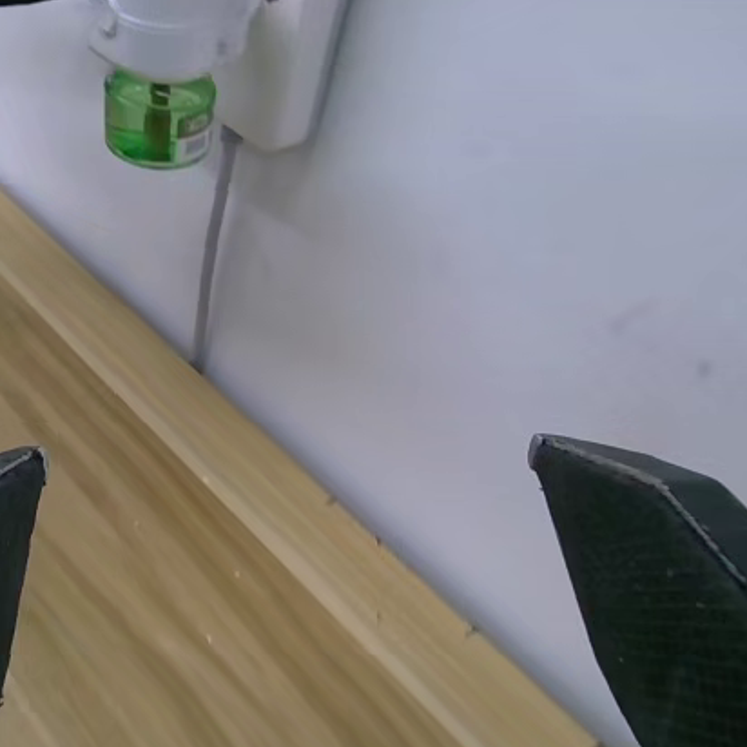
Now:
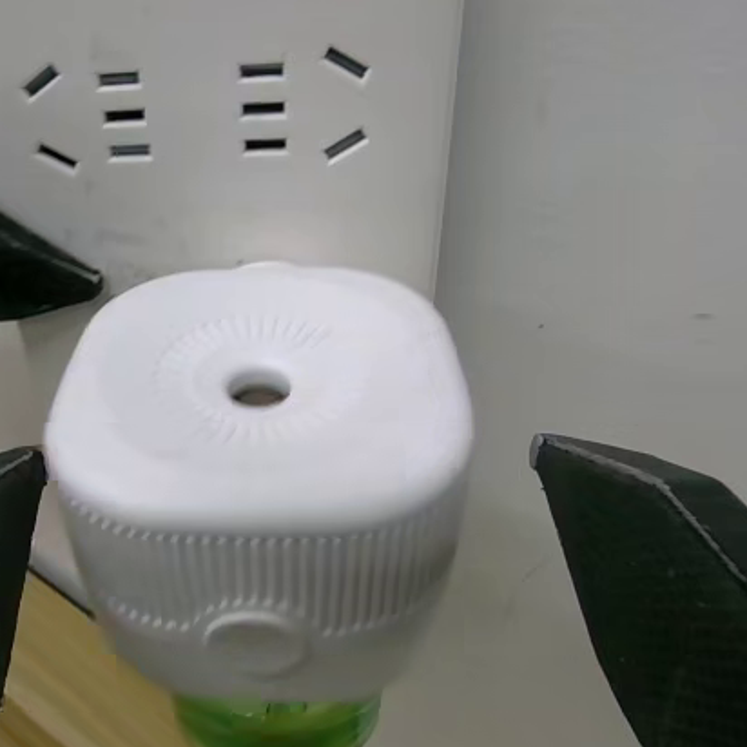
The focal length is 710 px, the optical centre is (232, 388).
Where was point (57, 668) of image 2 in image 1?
[115, 341]
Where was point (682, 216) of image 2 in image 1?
out of view
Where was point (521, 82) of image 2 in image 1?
out of view
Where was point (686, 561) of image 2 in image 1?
on the gripper
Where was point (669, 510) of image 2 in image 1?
on the gripper
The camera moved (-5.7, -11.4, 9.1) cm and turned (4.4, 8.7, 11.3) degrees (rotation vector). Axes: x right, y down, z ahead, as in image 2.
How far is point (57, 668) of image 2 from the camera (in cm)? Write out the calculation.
Match in image 1: (115, 341)
Lens distortion: small
With the camera's turn undone = (115, 341) rotated by (-4.4, -8.7, -11.3) degrees = (-1, 430)
Disparity in y = 430 - 668 = -238 px
Pixels from centre = 430 - 388 = 42 px
Depth = (focal length · move down - pixels from centre · move ahead) / disparity = (710 · (-11.4) - 42 · 9.1) / (-238) = (-8094 - 382.2) / (-238) = -8476.2 / (-238) = 35.6 cm
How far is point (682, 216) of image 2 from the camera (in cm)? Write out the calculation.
Match in image 1: out of view, so can't triangulate
Depth ≈ 13.8 cm
